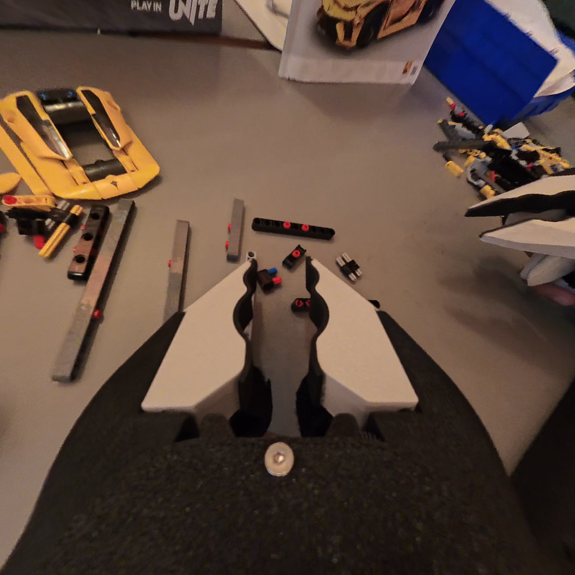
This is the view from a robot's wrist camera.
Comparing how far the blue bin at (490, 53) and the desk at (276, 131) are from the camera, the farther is the blue bin.
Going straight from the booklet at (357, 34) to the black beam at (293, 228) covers 29.2cm.
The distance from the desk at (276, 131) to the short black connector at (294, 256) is 15.8cm.
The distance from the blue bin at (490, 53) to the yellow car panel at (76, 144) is 58.8cm.
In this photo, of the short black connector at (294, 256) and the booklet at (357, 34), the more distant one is the booklet.
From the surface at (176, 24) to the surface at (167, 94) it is 10.9cm.
